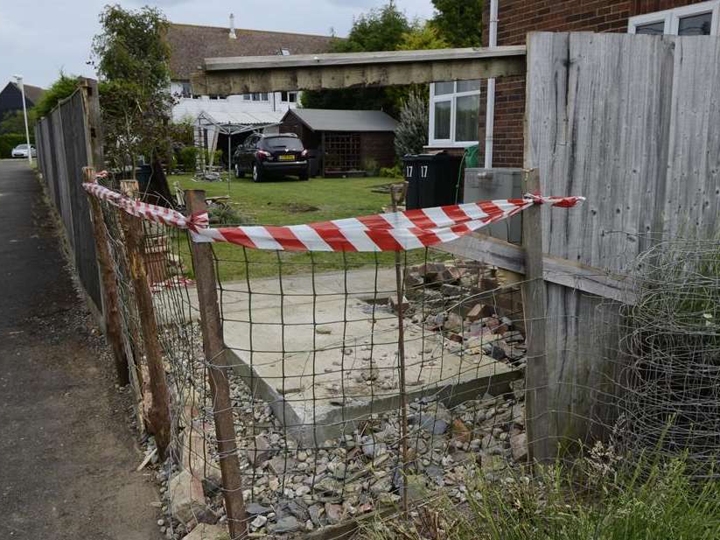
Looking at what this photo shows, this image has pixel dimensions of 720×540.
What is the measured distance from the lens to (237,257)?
29.7 feet

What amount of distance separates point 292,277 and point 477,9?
1284 inches

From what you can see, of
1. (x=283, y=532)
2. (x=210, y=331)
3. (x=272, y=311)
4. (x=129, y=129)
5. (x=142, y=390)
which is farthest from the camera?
(x=129, y=129)

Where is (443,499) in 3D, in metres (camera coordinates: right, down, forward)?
(0.36, 1.00, 2.72)

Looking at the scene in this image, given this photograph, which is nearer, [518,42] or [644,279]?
[644,279]

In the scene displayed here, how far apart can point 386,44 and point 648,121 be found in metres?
37.8

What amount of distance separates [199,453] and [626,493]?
91.7 inches

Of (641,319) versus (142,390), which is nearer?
(641,319)

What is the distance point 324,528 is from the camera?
2.78 m

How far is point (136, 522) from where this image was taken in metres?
3.11

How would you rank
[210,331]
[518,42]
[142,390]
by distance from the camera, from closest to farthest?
[210,331], [142,390], [518,42]

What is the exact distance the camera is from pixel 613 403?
3421mm

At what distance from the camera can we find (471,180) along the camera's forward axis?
262 inches

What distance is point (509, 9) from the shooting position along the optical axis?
806 centimetres

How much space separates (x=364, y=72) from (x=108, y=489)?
2592mm

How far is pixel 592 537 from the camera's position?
2.01m

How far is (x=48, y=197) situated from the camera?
15121mm

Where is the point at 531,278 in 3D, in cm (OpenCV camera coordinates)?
(82, 4, 300)

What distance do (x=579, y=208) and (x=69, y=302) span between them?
5678 millimetres

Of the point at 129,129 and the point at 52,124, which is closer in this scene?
the point at 52,124

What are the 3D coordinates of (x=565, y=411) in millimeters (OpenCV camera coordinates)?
(1071, 738, 3270)

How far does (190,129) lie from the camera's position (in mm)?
14975

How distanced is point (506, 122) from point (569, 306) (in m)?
5.50
